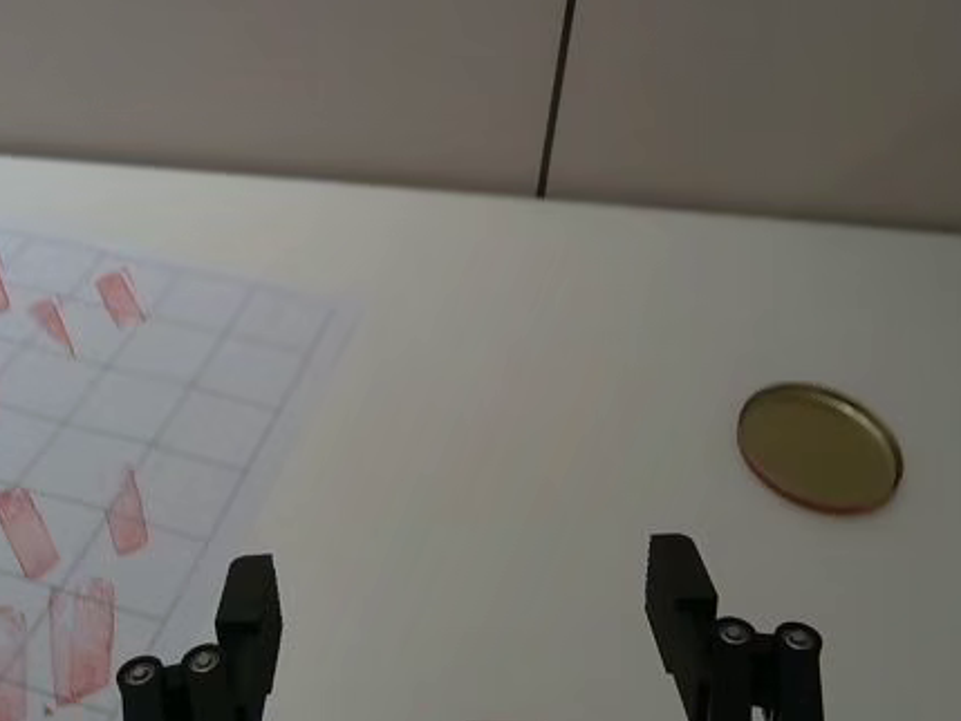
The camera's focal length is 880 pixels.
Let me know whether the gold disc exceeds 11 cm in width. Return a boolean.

false

